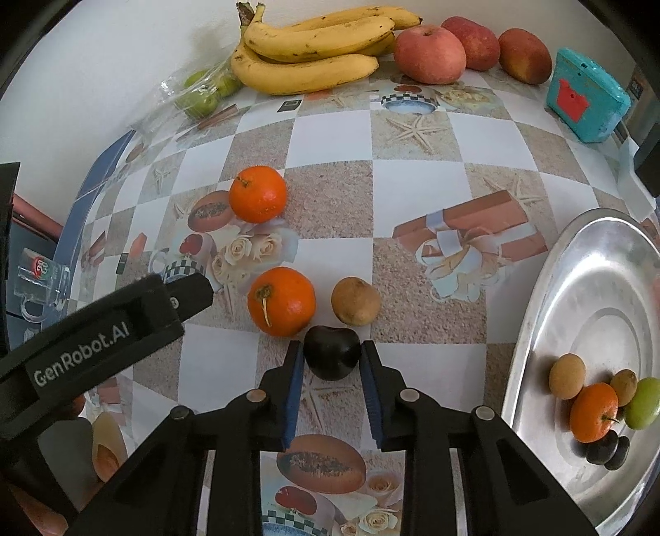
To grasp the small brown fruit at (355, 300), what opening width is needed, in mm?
25
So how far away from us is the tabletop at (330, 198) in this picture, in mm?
164
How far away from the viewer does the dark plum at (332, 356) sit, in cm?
11.5
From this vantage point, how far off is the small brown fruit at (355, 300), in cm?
12.2
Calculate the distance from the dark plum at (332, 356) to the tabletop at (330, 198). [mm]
104
